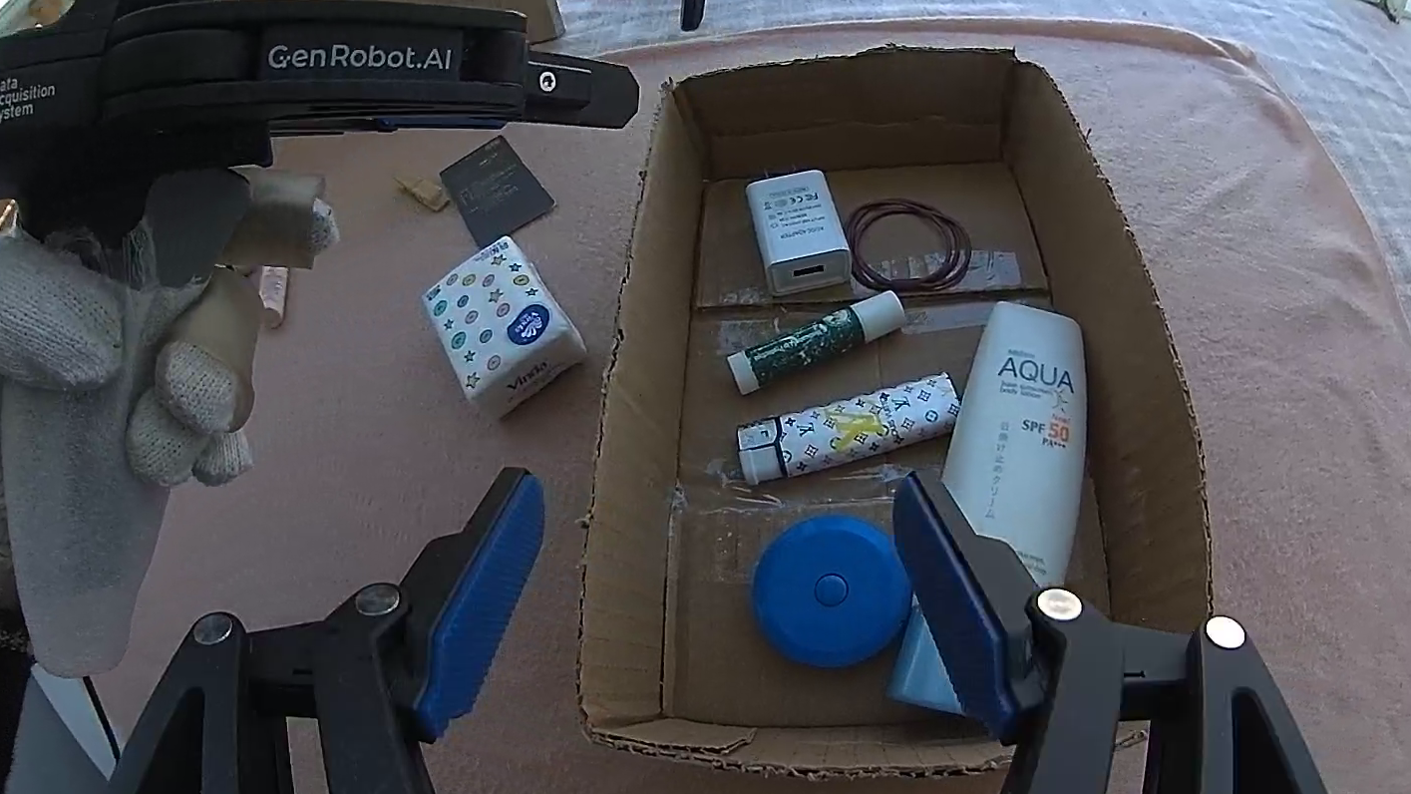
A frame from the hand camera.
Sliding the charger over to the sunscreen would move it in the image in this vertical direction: down.
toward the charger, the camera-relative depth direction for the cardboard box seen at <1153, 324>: farther
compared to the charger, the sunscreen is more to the right in this shot.
